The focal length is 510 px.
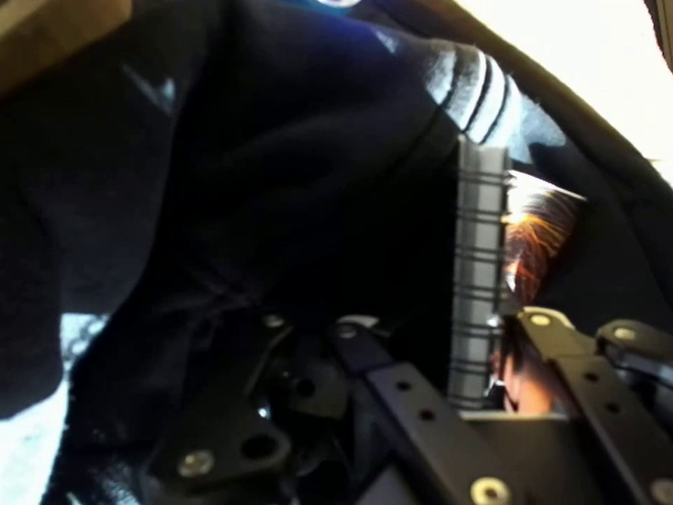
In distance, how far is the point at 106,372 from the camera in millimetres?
124

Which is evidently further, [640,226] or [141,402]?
[640,226]

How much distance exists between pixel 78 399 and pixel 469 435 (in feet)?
0.295

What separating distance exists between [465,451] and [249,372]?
50 millimetres

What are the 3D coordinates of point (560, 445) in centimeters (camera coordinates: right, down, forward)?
(3.9, 3.3, 8.7)

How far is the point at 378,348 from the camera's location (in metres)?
0.115

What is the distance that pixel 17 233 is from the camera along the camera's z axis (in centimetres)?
10.1

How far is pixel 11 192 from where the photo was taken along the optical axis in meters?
0.102

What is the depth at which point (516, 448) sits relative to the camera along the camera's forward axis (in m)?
0.075

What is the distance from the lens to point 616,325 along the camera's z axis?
0.123 meters

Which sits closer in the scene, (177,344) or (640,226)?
(177,344)

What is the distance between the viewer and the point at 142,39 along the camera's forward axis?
0.368ft

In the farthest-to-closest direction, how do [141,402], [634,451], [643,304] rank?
[643,304] → [141,402] → [634,451]

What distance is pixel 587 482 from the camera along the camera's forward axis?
79 millimetres

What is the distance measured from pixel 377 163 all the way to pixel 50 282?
0.276 feet

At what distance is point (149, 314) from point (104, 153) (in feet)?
0.138

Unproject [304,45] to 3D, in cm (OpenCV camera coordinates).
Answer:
(-0.9, -5.7, 14.2)

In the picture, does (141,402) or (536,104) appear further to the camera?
(536,104)

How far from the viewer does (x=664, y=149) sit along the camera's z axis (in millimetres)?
201

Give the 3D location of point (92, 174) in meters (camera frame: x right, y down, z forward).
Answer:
(-0.050, -0.016, 0.108)

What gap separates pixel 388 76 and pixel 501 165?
0.151 feet

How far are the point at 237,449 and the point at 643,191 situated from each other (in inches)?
7.49

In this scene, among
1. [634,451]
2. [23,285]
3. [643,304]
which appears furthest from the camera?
[643,304]
